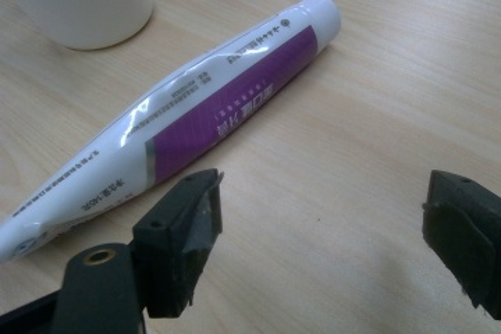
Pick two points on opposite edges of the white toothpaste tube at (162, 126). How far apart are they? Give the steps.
Physical size ≈ 3.3 cm
Edges: (142, 98), (188, 162)
Size in pixels = √((188 - 142)² + (162 - 98)²) = 79 px
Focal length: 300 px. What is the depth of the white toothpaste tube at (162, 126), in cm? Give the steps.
Distance from the camera = focal length · physical size / size in pixels = 300 · 3.3 / 79 = 12.5 cm
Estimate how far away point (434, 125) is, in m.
0.155
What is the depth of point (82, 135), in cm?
15.9
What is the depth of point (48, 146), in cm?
15.7
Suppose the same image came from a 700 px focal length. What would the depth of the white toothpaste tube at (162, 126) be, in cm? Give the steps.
Distance from the camera = focal length · physical size / size in pixels = 700 · 3.3 / 79 = 29.2 cm
